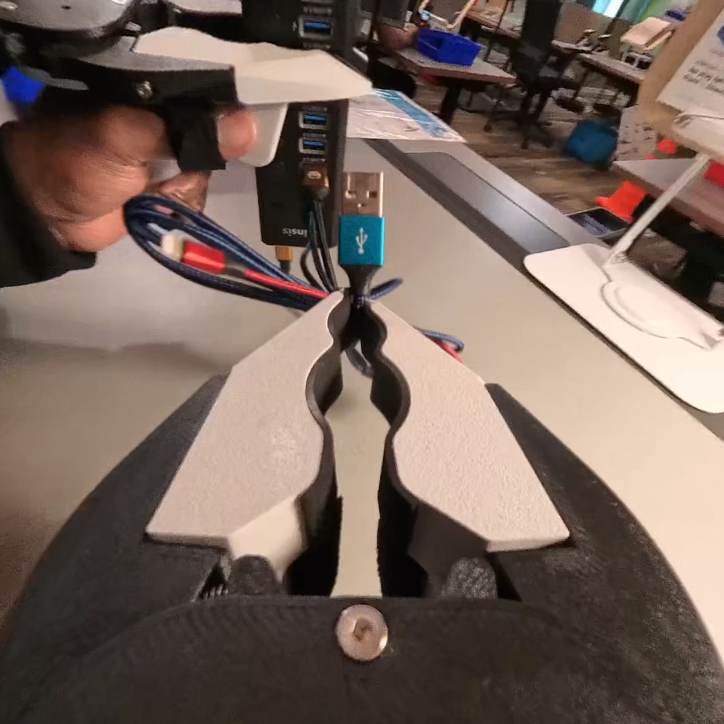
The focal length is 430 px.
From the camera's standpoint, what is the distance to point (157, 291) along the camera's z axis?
311 mm

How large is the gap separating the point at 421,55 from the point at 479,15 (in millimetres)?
2726

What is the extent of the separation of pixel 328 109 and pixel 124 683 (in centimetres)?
22.8

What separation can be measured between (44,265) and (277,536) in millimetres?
242

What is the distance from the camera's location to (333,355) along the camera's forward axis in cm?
11.0

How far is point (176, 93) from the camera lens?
0.173 meters

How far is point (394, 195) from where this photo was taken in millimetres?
508

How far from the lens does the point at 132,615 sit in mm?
57

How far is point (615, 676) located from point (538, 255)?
1.601 ft

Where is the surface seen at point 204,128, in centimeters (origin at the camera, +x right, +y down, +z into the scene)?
(-7.2, -10.7, 18.9)

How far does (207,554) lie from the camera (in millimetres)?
65

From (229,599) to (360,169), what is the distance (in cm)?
55.2

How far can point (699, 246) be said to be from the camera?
145.8 centimetres

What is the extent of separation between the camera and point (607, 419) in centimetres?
33.1

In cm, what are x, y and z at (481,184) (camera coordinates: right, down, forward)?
(17.1, -25.6, 59.6)

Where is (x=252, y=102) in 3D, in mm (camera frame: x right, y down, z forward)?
(-49, -117, 186)

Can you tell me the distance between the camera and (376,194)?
13.9cm

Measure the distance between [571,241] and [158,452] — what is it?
1.881 ft
